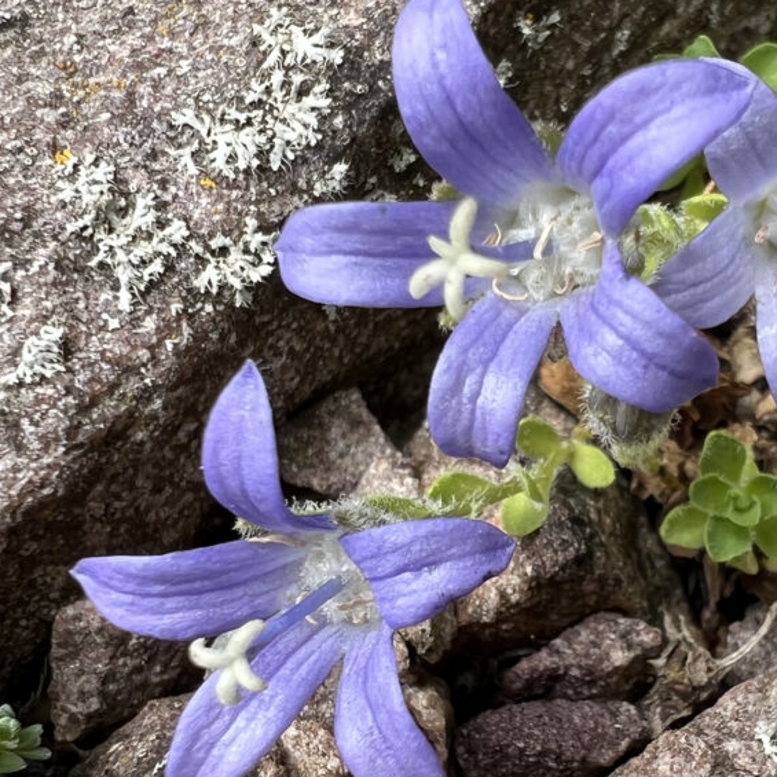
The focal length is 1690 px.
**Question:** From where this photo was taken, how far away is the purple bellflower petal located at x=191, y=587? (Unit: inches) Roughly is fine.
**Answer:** I'd estimate 6 in.

